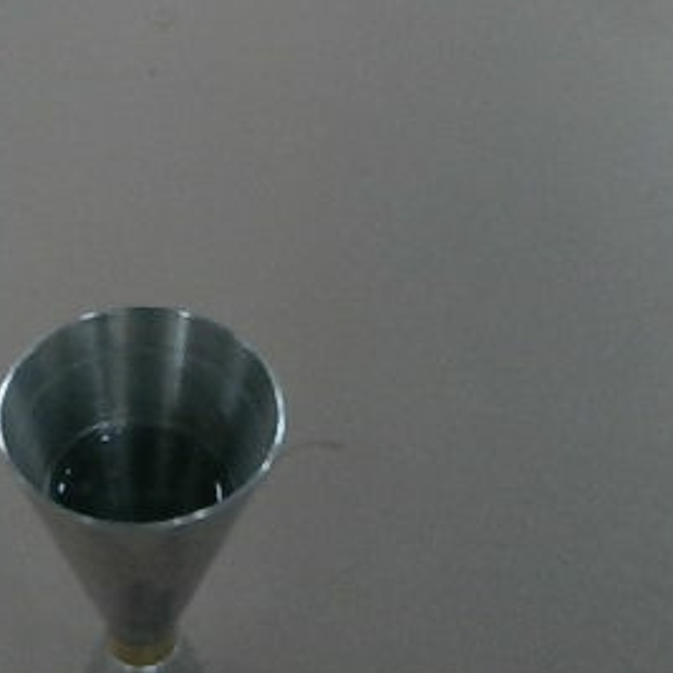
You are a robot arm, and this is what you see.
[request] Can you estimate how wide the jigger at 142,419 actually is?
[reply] 1.7 in.
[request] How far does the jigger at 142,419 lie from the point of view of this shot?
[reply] 8.6 in.
